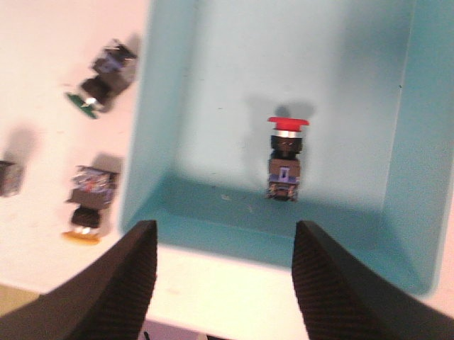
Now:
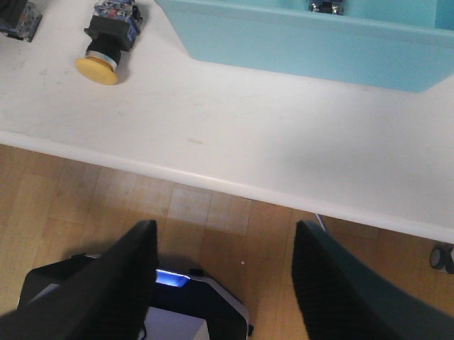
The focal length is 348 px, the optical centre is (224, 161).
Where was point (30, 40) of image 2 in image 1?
[17, 193]
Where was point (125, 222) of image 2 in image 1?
hidden
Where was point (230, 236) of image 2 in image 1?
hidden
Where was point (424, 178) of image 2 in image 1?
hidden
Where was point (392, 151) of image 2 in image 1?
hidden
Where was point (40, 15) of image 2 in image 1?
[22, 167]
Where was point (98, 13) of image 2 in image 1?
[77, 186]
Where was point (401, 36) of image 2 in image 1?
hidden
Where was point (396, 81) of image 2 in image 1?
hidden
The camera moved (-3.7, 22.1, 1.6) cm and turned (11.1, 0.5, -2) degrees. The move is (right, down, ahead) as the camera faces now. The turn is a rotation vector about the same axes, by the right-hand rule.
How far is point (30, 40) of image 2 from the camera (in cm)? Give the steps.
Same point in image 1: (17, 193)
Lens distortion: small
Without the rotation = (17, 193) rotated by (-11.1, -0.5, 2) degrees = (3, 256)
Parallax in y = 256 - 40 = 216 px
Pixels from centre = 256 - 161 = 95 px
Depth = (focal length × move down - pixels from centre × move ahead) / parallax = (348 × 22.1 - 95 × 1.6) / 216 = (7690.8 - 152) / 216 = 7538.8 / 216 = 34.9 cm
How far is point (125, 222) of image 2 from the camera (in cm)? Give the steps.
Same point in image 1: hidden, so can't triangulate
Depth by eye ≈ 104.6 cm
